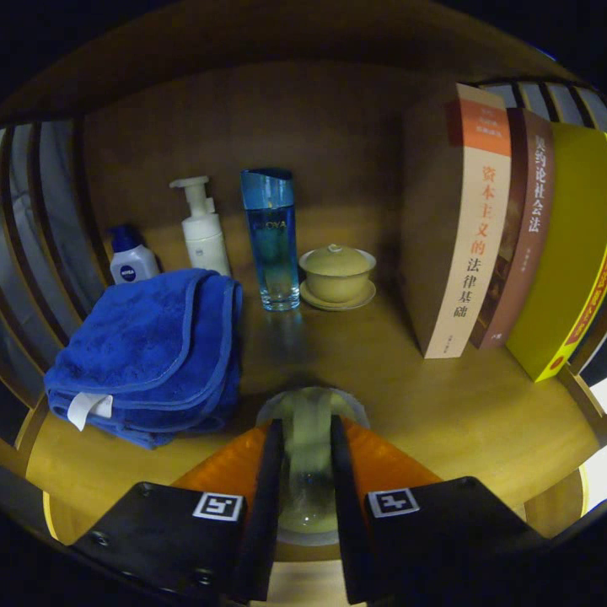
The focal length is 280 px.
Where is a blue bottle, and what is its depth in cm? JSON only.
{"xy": [265, 182], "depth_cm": 23.9}
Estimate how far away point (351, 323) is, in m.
0.31
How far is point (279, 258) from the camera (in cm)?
30.0
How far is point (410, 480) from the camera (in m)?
0.07
